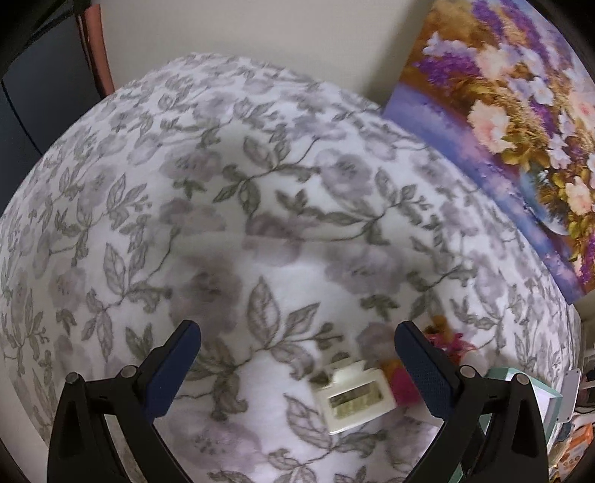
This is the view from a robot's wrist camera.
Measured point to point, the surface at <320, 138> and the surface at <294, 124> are 3.9cm apart.
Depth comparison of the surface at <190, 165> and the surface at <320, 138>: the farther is the surface at <320, 138>.
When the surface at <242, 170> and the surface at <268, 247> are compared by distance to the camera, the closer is the surface at <268, 247>.
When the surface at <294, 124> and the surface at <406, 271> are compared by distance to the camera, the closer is the surface at <406, 271>.
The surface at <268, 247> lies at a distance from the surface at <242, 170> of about 9.7cm.
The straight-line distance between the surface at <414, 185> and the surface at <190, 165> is 25.8cm.
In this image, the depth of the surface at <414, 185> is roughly 25.0cm.
